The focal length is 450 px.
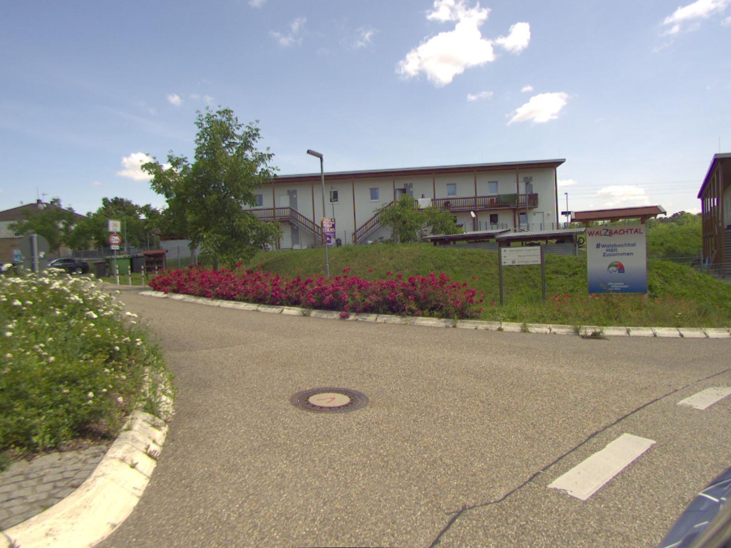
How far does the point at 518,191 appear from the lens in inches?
1639

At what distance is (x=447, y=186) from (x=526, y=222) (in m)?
7.87

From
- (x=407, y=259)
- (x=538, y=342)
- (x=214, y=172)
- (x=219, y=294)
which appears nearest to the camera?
(x=538, y=342)

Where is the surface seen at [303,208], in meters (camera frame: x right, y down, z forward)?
(-5.80, -5.91, 41.83)

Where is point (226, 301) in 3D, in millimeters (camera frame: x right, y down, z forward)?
(-4474, 834, 14424)

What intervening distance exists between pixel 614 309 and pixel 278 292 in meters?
8.66

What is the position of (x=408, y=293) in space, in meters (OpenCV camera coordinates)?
(1.09, 0.48, 11.65)

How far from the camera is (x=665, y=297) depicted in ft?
37.3

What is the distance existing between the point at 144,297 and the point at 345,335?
1043 cm

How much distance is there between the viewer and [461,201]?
41633 mm

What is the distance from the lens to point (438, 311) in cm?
1107

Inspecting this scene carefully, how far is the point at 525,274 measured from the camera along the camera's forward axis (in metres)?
14.4

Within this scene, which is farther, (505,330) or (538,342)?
(505,330)

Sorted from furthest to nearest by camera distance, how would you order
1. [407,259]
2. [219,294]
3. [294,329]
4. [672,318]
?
[407,259] > [219,294] > [672,318] > [294,329]

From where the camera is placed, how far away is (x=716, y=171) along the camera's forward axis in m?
30.7

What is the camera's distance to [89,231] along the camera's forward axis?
120ft

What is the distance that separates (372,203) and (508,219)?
41.0 ft

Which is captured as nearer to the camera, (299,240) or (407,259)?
(407,259)

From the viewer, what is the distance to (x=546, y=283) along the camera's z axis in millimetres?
12171

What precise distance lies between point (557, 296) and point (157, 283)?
14.2 meters

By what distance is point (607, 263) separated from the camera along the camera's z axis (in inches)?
481

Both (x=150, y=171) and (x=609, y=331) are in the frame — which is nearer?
(x=609, y=331)

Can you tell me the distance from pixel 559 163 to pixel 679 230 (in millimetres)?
18743
